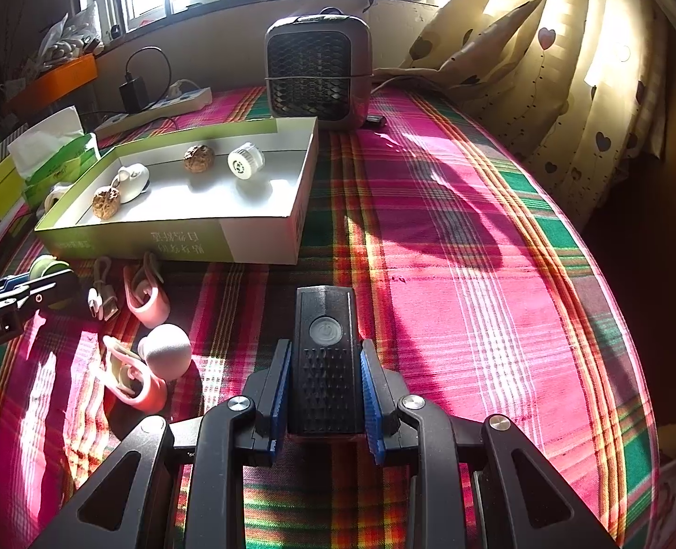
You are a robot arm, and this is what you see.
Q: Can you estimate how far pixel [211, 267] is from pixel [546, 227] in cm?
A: 25.5
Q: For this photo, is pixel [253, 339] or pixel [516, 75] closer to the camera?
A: pixel [253, 339]
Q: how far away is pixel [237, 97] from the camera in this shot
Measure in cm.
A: 42.2
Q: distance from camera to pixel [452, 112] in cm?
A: 37.4
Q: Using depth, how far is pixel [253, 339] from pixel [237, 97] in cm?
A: 47.4
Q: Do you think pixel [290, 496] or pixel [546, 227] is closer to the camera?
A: pixel [290, 496]
